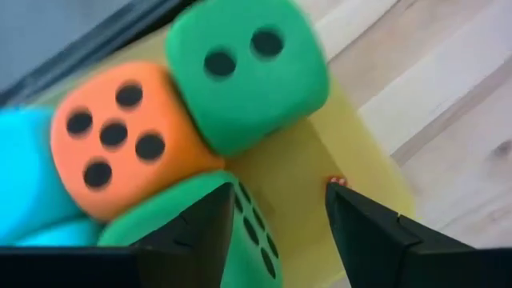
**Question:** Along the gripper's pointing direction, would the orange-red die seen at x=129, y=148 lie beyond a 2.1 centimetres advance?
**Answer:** yep

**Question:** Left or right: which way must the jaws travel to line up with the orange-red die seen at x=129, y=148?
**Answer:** Left, no doubt.

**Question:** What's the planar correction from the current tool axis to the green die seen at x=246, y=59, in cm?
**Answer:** You'd go 1.7 centimetres to the left and 5.2 centimetres up.

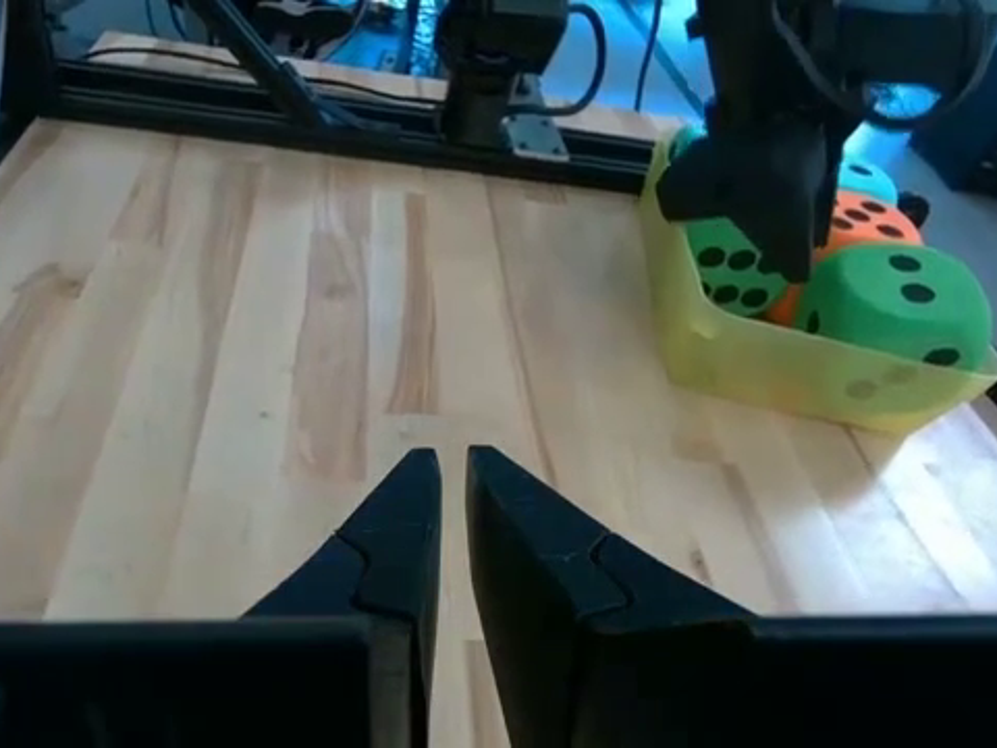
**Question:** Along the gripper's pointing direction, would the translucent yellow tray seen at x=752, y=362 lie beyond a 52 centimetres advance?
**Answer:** nope

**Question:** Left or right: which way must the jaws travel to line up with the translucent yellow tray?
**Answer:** Right, no doubt.

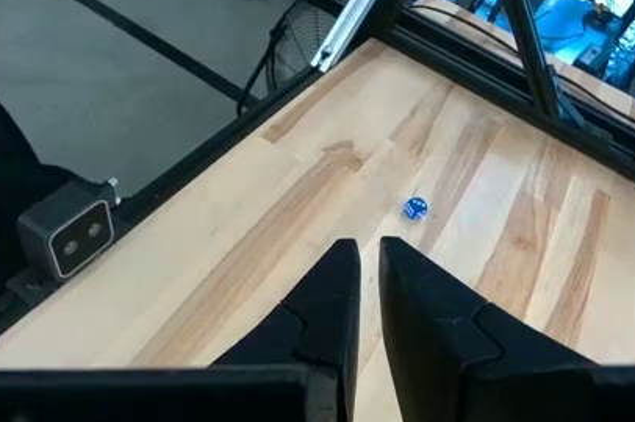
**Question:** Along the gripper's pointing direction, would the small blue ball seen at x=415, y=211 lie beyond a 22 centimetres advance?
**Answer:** yep

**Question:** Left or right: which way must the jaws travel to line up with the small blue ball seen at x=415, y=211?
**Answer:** Right, no doubt.

